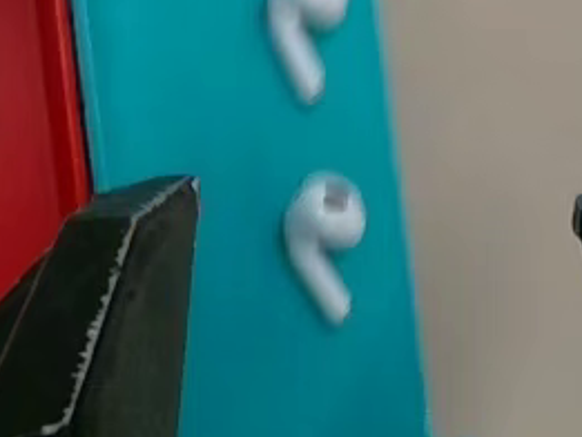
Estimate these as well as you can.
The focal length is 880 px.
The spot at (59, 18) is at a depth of 6 inches.
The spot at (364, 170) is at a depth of 8 inches.
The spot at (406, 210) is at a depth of 8 inches.
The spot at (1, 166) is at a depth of 7 inches.
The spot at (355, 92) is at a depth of 8 inches.
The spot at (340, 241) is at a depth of 8 inches.
